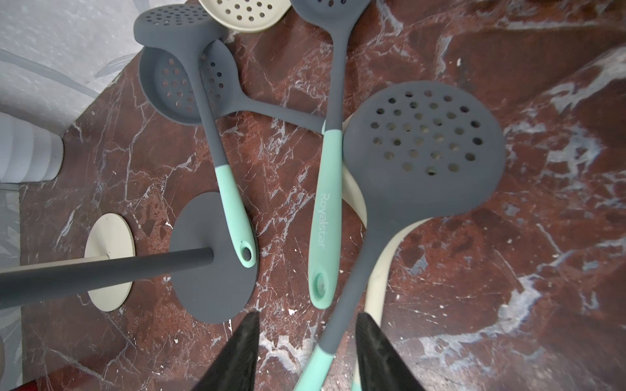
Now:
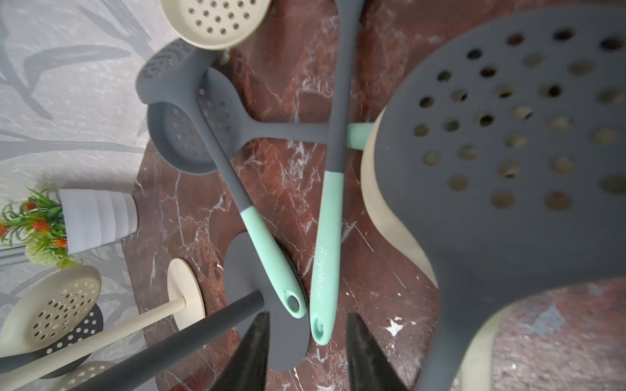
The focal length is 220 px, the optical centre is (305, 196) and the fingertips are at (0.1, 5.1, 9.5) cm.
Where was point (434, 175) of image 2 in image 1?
[377, 150]
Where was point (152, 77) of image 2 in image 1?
[157, 24]
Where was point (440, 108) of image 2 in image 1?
[387, 116]
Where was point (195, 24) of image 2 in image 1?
[216, 1]
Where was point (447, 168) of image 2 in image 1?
[384, 147]
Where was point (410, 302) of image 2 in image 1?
[342, 255]
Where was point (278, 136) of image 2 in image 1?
[267, 113]
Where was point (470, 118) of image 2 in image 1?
[401, 125]
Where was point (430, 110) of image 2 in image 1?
[381, 116]
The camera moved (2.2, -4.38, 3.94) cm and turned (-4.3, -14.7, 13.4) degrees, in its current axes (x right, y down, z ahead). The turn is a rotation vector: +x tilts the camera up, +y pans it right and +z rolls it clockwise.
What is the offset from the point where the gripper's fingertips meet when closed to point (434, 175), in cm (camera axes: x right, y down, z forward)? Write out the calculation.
In image 1: (377, 150)
Lens distortion: small
Corrected for the turn = (377, 150) rotated by (4.3, 14.7, -13.4) degrees = (431, 101)
Shift in y = 101 − 175 = -74 px
Pixels from centre = 101 − 196 = -95 px
Depth = (focal length × move down − pixels from centre × move ahead) ÷ shift = (220 × (-4.38) − (-95) × 3.94) ÷ (-74) = (-963.6 − (-374.3)) ÷ (-74) = -589.3 ÷ (-74) = 8.0 cm
Right of the camera = (x − centre x) × depth ÷ focal length = (434 − 305) × 8.0 ÷ 220 = 4.7 cm
Down from the camera = (y − centre y) × depth ÷ focal length = (175 − 196) × 8.0 ÷ 220 = -0.8 cm
Offset = (right, down, depth) − fingertips = (4.7, -0.8, 8.0) − (0.1, 5.1, 9.5) = (4.6, -5.9, -1.5) cm
Between the fingers? no
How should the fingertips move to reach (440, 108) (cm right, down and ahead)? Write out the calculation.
In image 1: (387, 116)
Lens distortion: small
Corrected for the turn = (387, 116) rotated by (4.3, 14.7, -13.4) degrees = (436, 57)
Shift in y = 57 − 108 = -51 px
Pixels from centre = 57 − 196 = -139 px
Depth = (focal length × move down − pixels from centre × move ahead) ÷ shift = (220 × (-4.38) − (-139) × 3.94) ÷ (-51) = (-963.6 − (-547.66)) ÷ (-51) = -415.94 ÷ (-51) = 8.2 cm
Right of the camera ≈ 5.0 cm
Down from the camera ≈ -3.0 cm
Offset = (right, down, depth) − fingertips = (5.0, -3.0, 8.2) − (0.1, 5.1, 9.5) = (4.9, -8.1, -1.3) cm
Between the fingers? no
